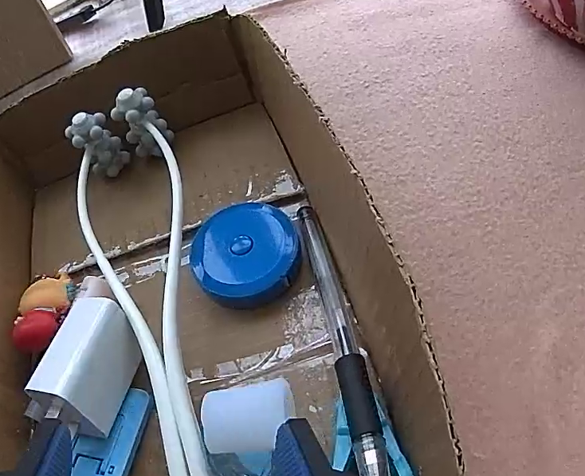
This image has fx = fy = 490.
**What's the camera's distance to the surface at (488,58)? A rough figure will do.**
29cm

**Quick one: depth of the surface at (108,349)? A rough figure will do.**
18cm

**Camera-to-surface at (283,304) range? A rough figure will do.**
21cm

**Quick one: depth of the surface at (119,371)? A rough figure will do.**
18cm

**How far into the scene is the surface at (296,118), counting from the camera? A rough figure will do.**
22cm

